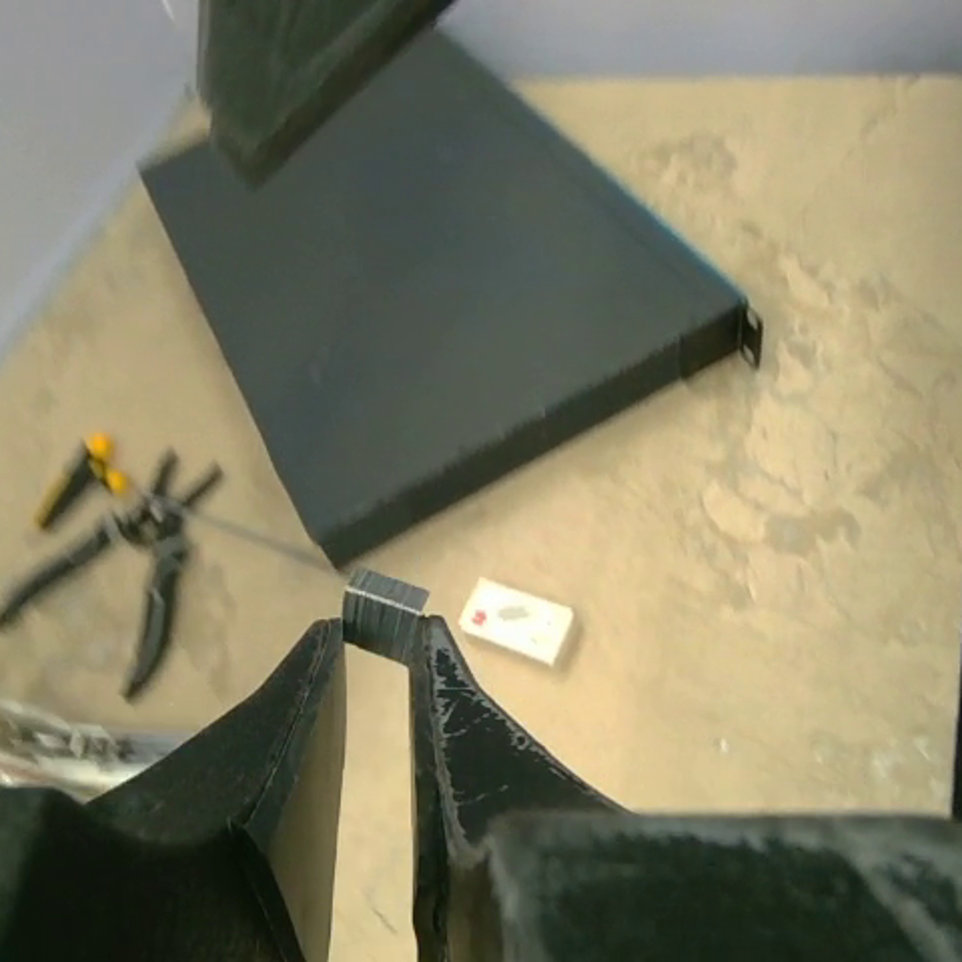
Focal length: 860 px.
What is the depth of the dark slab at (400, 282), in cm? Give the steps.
Actual size: about 28.5 cm
Edges: (232, 372), (604, 174)
Size in pixels = sqrt((604 - 232)^2 + (372 - 174)^2) = 421 px
Distance = focal length * actual size / size in pixels = 860 * 28.5 / 421 = 58.2 cm
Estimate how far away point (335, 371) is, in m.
0.55
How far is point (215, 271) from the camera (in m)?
0.63
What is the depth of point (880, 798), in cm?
38.3
